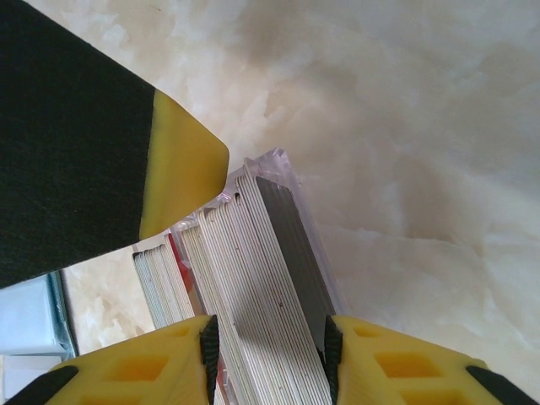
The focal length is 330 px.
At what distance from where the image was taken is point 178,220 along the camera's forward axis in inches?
3.44

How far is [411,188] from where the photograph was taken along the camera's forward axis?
0.501 ft

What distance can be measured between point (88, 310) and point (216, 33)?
0.221m

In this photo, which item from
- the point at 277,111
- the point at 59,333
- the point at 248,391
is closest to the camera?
the point at 248,391

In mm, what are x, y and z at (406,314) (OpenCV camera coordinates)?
(65, 52, 157)

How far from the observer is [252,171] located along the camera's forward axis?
116mm

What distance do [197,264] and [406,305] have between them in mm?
101

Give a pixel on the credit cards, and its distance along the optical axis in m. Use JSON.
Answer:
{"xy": [270, 253], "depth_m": 0.110}

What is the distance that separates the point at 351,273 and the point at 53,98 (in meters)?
0.144

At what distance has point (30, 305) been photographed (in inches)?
10.61

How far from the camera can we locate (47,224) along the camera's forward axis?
0.218 feet

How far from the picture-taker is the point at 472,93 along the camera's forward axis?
14.0cm

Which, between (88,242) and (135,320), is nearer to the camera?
(88,242)

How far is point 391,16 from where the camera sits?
0.151 meters

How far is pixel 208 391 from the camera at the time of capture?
0.291 feet

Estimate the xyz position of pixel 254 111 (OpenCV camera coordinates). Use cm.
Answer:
(-0.9, -5.2, 18.4)

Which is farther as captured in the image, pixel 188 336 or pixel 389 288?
pixel 389 288

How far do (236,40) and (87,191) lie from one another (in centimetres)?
14.9
